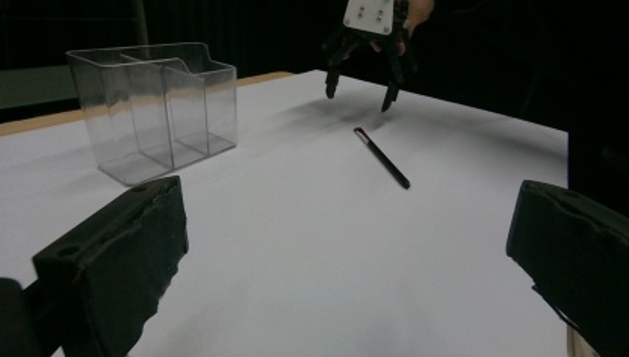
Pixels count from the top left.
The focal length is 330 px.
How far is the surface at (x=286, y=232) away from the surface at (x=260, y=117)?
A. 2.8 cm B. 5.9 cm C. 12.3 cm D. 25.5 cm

D

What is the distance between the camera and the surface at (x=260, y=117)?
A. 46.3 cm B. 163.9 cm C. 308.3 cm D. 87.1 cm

A

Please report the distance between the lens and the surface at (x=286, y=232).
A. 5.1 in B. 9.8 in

B

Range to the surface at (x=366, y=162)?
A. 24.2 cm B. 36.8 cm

B

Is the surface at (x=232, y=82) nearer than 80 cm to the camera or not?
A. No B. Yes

B

